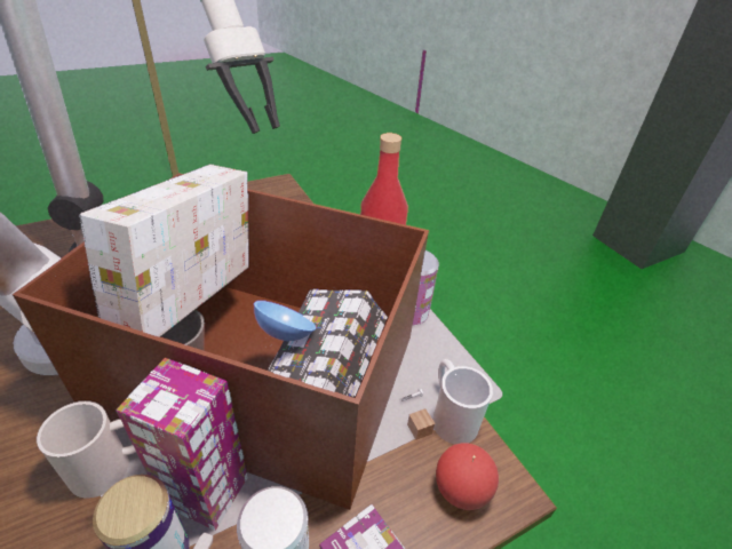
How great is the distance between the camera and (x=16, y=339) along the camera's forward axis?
0.703 metres

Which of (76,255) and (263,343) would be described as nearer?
(76,255)

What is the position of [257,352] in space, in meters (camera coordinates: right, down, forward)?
(-0.171, 0.124, 0.749)

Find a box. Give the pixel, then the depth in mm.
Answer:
(167,247), 549 mm

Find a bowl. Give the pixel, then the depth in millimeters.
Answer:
(285, 317), 655 millimeters

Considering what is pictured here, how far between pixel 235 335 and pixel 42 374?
276 millimetres

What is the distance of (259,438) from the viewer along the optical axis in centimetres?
53.6

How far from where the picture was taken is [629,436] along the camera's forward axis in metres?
1.641

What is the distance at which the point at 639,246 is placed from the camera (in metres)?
2.347

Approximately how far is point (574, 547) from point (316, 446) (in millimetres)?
1225

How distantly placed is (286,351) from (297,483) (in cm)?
16.3

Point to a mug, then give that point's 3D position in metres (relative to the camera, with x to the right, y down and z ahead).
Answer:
(89, 461), at (-0.309, 0.209, 0.529)

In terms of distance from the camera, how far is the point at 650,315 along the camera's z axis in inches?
83.52

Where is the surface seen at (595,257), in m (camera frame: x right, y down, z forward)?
(1.180, -0.085, 2.430)

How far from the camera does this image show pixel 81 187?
794 mm

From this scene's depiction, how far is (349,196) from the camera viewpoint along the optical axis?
108.71 inches

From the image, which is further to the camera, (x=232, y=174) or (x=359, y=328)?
(x=232, y=174)

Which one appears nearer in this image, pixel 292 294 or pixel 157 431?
pixel 157 431

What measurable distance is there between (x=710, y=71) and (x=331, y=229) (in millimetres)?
1986

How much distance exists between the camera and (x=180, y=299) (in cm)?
59.6
